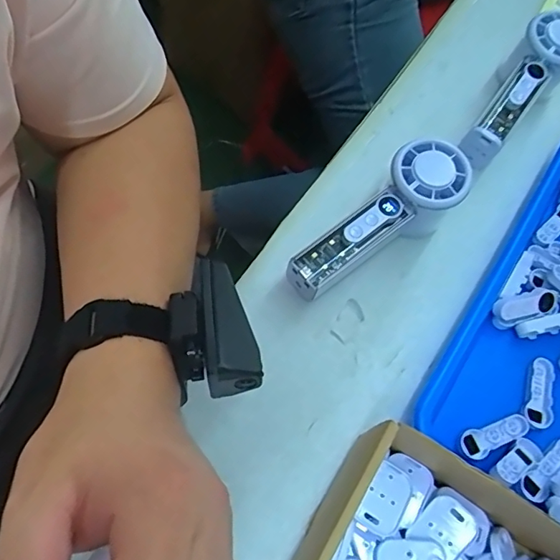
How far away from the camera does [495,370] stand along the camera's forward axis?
376mm

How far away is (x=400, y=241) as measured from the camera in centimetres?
40.7

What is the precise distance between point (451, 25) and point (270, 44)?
1.439ft

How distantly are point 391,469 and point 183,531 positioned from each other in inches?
6.71

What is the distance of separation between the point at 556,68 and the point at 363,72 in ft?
1.325

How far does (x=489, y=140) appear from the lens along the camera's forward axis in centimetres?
41.8

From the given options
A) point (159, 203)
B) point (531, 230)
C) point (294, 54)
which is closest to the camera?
point (159, 203)

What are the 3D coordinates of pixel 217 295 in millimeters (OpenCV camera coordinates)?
(-33, 8, 268)

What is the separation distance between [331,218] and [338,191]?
0.027 meters

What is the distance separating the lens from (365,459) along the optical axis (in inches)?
11.60

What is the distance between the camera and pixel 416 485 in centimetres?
31.3

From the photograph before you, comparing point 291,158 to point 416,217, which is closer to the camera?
point 416,217

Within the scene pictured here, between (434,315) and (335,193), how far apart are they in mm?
124

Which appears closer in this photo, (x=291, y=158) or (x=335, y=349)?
(x=335, y=349)

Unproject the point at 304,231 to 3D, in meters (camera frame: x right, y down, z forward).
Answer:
(0.019, -0.037, 0.399)

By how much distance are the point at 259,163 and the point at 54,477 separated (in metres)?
1.201

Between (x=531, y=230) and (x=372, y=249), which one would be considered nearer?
(x=372, y=249)

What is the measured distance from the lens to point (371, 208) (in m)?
0.366

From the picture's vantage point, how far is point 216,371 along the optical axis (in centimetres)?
24.5

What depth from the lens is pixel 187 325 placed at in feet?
0.822

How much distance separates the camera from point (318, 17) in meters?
0.783

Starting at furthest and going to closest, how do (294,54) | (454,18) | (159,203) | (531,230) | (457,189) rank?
(294,54)
(454,18)
(531,230)
(457,189)
(159,203)

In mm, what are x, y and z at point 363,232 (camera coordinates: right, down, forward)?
(58, -33, 356)
